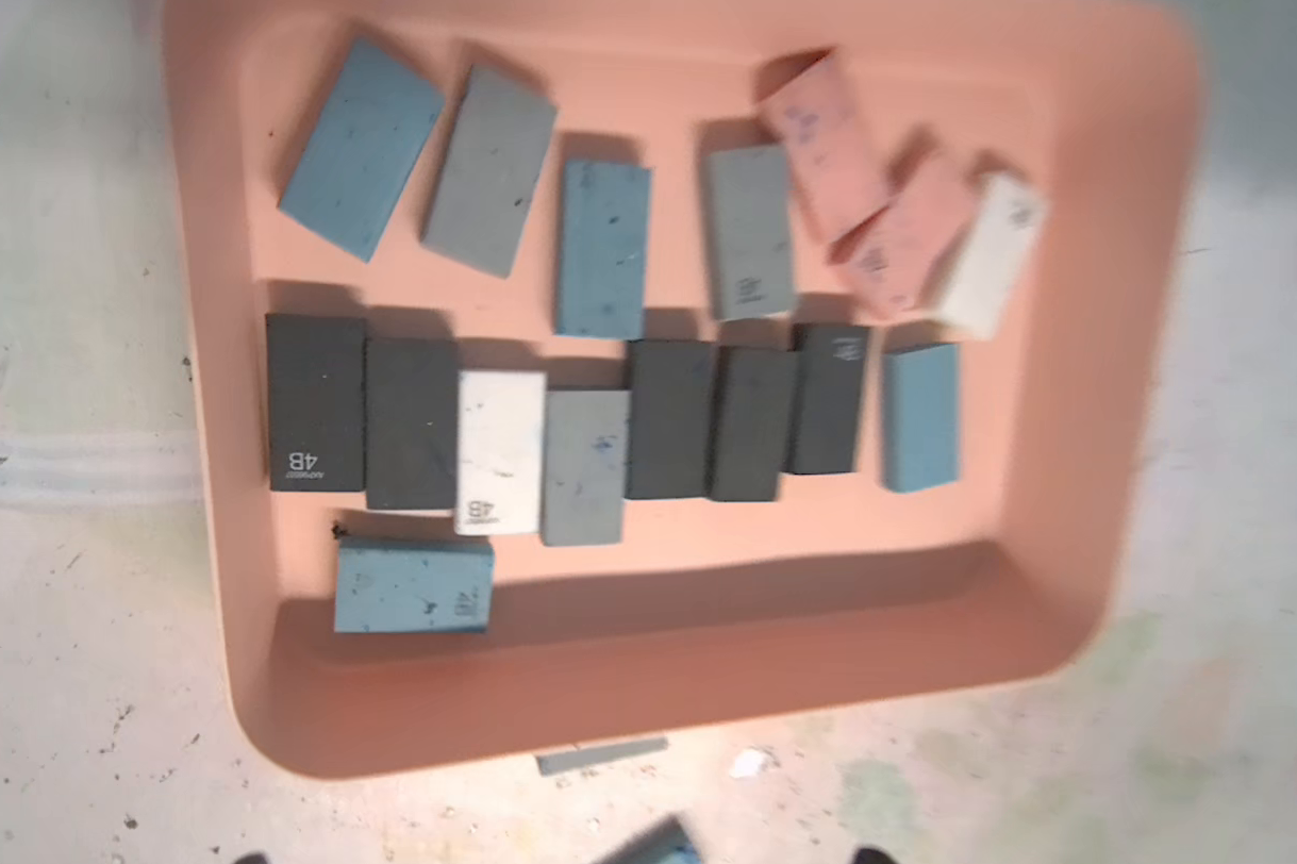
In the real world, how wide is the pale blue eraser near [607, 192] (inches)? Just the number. 0.9
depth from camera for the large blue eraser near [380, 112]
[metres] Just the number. 0.178
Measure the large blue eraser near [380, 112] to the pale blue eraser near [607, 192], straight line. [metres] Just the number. 0.061
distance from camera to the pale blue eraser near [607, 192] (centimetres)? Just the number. 19.4
